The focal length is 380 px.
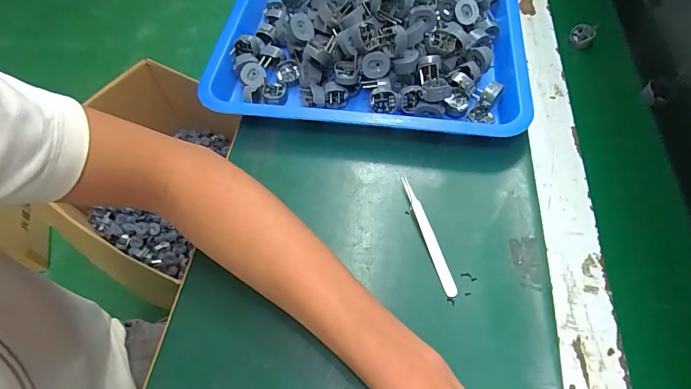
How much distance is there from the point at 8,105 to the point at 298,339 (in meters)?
0.23

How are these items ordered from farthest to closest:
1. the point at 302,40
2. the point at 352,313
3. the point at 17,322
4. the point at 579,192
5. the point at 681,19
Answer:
the point at 681,19 → the point at 302,40 → the point at 579,192 → the point at 17,322 → the point at 352,313

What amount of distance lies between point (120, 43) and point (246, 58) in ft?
5.41

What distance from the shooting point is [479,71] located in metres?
0.40

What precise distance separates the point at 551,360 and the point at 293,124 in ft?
1.02

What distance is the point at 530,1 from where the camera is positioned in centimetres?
50.2

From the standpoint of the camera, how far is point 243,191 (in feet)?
0.95

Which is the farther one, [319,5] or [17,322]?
[319,5]

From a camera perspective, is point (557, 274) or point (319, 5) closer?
point (557, 274)

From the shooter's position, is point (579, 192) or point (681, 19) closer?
point (579, 192)

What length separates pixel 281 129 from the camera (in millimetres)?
405

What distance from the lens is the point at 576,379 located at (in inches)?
10.70

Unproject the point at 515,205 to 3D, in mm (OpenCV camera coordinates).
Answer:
(150, 10, 338)

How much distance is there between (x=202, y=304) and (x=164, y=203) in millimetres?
86

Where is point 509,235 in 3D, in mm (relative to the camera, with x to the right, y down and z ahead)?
(138, 35, 324)

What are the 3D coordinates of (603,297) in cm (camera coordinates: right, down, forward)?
(20.4, 8.1, 30.2)

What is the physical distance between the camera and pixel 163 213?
0.28m

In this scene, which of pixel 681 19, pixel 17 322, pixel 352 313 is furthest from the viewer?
pixel 681 19

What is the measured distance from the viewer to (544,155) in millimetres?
373

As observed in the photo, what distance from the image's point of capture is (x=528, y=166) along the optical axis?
0.36 metres

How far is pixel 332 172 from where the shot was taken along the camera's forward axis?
37.2 cm

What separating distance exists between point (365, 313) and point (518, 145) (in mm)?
229

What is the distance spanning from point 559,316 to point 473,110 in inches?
8.17
